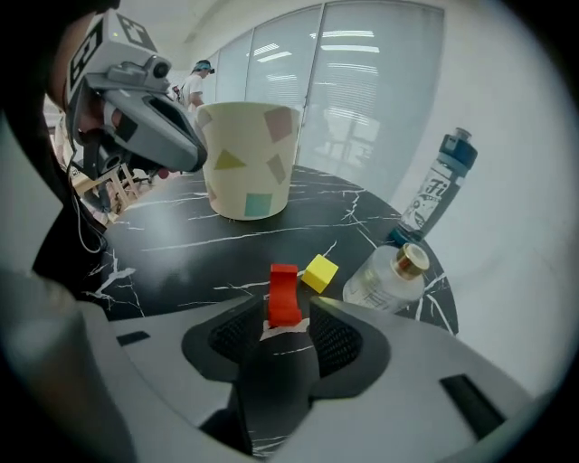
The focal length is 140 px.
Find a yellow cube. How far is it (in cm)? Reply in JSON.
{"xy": [320, 272], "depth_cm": 15.4}
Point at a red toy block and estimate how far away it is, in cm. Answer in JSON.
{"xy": [283, 295], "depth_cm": 14.2}
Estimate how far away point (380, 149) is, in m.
0.897
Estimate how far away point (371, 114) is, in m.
0.798
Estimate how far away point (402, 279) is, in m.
0.096
